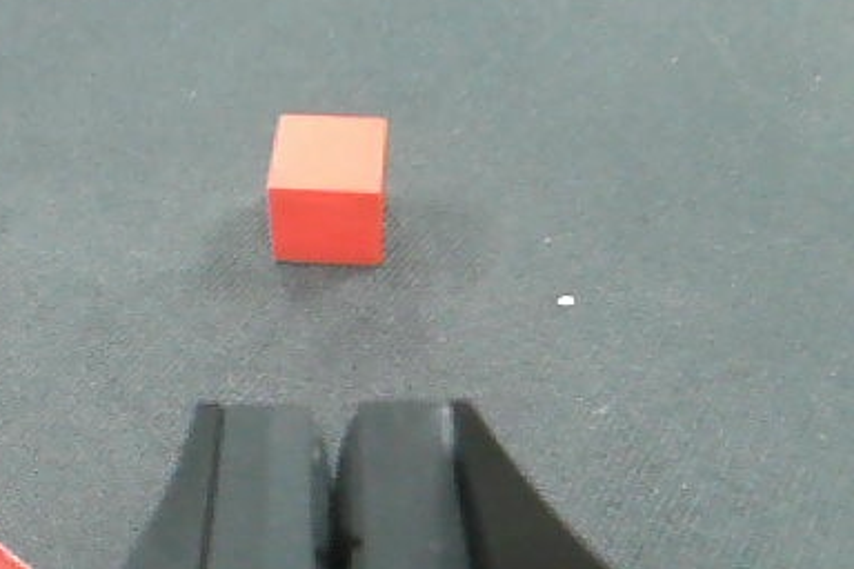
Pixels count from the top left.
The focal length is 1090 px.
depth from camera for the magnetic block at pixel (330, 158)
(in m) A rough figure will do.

It's 0.34 metres away.

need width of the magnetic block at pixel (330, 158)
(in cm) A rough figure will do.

My estimate is 4 centimetres.

